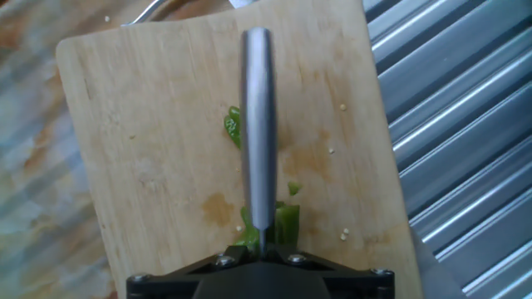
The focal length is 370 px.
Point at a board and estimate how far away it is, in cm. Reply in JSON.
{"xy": [142, 158], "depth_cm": 28.9}
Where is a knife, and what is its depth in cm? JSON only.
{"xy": [258, 124], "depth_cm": 14.5}
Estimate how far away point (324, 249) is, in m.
0.297
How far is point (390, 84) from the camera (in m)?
0.311
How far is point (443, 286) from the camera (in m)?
0.321
